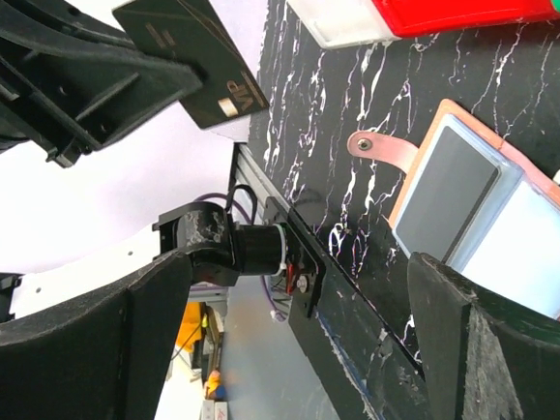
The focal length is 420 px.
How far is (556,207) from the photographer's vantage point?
179 millimetres

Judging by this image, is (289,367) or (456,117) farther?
(289,367)

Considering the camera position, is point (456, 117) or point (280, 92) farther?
point (280, 92)

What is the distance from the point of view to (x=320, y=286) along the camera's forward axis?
0.443m

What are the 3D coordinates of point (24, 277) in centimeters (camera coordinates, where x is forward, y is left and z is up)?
(52.1, 30.1, -8.0)

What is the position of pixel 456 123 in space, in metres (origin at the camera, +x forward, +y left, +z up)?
(0.242, -0.106, 0.052)

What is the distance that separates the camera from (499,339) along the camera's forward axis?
2.85 inches

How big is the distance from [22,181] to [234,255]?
44.2cm

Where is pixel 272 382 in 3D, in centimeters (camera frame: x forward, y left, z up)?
(56.9, 1.0, -23.4)

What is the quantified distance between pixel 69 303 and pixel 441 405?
0.096 meters

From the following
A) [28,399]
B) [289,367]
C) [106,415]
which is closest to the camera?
[28,399]

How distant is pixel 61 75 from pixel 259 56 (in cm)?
49.1

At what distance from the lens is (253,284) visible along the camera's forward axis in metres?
0.669

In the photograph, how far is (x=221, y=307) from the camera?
2.846 ft

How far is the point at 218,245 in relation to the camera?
450mm

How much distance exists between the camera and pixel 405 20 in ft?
0.812

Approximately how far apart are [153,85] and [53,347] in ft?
0.666

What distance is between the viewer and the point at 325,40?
1.186 ft

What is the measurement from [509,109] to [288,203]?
0.344m

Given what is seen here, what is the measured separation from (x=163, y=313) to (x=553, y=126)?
0.636 feet

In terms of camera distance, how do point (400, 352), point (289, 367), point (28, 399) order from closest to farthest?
point (28, 399) < point (400, 352) < point (289, 367)

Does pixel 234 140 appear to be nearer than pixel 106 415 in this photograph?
No

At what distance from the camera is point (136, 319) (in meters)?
0.108
